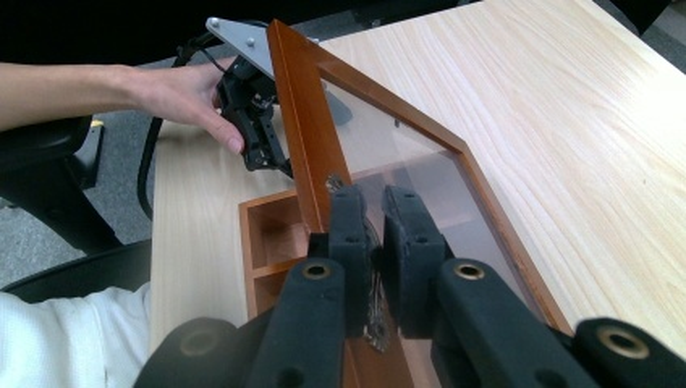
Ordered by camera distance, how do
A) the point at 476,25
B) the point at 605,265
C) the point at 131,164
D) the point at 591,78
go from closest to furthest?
1. the point at 605,265
2. the point at 591,78
3. the point at 476,25
4. the point at 131,164

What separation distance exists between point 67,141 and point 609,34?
2.086 feet

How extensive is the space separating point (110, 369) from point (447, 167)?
1.248 feet

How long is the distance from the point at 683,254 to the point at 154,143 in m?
0.54

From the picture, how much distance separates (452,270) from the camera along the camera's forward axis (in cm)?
7.2

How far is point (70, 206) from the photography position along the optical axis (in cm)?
45.9

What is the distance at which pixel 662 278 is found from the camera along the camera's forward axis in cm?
28.3

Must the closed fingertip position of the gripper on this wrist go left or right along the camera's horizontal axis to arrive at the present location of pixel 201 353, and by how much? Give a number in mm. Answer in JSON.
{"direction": "left", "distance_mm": 31}

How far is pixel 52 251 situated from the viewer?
1.11m

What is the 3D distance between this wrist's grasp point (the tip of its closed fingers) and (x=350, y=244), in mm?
36

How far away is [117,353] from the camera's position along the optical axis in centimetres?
35.6

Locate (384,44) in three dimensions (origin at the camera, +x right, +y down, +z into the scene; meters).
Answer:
(0.056, -0.201, 0.473)

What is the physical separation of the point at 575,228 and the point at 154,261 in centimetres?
39.2

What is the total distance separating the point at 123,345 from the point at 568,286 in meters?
0.42

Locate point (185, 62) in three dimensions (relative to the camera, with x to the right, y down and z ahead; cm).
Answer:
(-16.1, -13.5, 36.0)

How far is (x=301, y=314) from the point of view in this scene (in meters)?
0.06

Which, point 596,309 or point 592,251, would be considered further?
point 592,251

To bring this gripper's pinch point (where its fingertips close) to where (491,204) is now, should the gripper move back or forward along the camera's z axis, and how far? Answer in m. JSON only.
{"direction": "forward", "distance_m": 0.178}

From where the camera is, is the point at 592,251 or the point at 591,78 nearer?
the point at 592,251

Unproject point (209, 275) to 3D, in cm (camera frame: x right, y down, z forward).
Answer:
(-12.3, 7.6, 32.5)

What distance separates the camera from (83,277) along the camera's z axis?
488 mm

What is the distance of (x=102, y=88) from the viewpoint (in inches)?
12.84

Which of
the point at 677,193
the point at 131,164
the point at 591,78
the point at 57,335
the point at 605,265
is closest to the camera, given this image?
the point at 605,265

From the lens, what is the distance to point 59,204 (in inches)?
17.56

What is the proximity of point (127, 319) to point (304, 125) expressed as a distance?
13.65 inches

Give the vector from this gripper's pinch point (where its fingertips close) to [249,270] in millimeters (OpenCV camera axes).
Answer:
(-79, 52, 155)

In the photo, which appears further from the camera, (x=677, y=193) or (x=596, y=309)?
(x=677, y=193)
